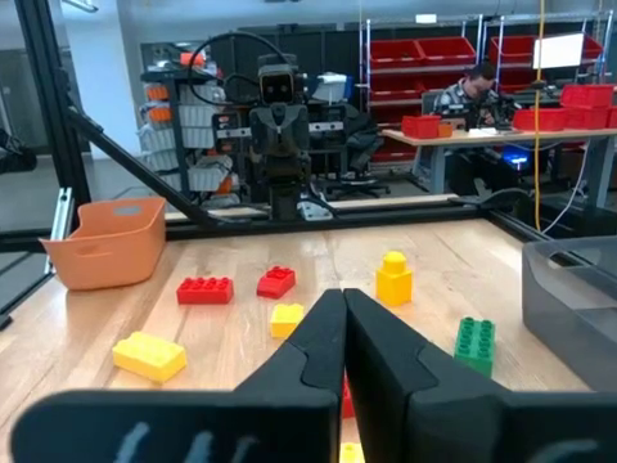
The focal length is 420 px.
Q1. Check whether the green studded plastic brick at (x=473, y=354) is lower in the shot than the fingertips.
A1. yes

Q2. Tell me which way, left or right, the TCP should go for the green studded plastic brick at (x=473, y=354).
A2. right

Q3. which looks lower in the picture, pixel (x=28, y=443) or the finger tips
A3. pixel (x=28, y=443)

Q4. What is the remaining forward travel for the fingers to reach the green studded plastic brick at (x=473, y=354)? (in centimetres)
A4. 20.4 cm

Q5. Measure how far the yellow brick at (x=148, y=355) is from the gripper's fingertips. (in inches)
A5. 12.8 in

